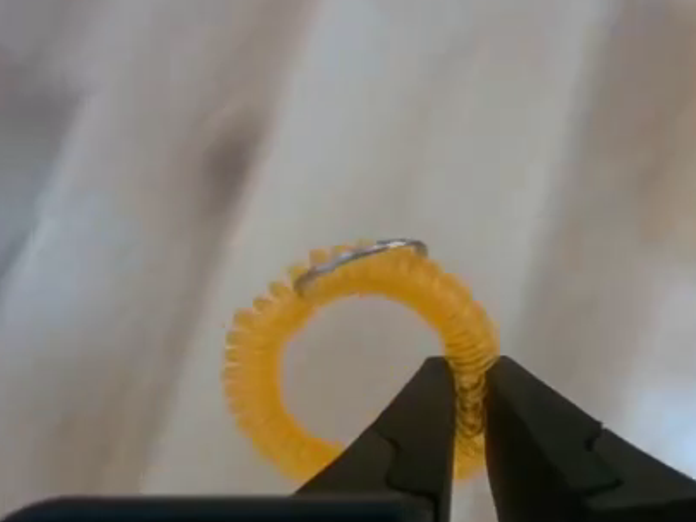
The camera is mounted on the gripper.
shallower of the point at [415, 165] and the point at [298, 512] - the point at [298, 512]
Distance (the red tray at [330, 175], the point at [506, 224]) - not in this picture
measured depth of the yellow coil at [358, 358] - 154 millimetres
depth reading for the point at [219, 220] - 150 millimetres
